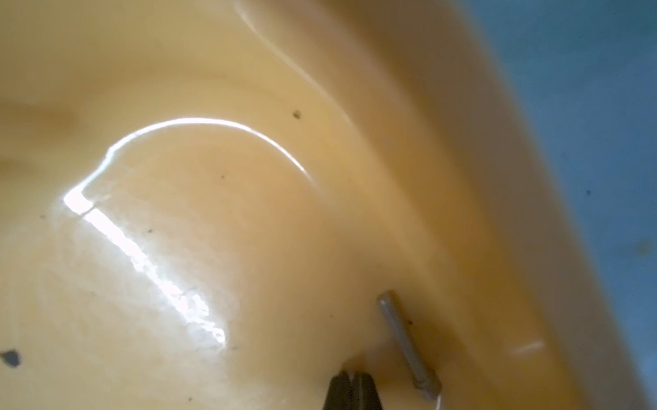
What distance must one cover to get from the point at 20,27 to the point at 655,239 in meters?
0.180

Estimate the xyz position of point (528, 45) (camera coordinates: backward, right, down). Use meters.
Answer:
(-0.080, 0.054, -0.040)

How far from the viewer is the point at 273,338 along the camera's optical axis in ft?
0.291

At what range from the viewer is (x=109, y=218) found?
8.0 cm

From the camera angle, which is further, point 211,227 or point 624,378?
point 624,378

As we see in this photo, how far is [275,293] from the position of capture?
3.41 inches

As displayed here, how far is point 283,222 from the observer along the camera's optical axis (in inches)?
3.28

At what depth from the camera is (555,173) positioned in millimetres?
88

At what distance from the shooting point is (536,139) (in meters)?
0.085

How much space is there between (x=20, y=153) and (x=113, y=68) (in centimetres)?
2.9

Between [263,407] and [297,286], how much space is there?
0.039m

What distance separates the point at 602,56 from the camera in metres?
0.081

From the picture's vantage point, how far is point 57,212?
0.260 feet

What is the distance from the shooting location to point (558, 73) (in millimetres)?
82

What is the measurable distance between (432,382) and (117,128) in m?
0.111

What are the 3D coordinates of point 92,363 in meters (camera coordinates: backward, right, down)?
(-0.088, -0.067, 0.042)

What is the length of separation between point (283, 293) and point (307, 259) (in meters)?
0.012

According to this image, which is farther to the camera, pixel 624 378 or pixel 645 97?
pixel 624 378

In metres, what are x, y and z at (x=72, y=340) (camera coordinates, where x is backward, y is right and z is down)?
(-0.086, -0.071, 0.035)
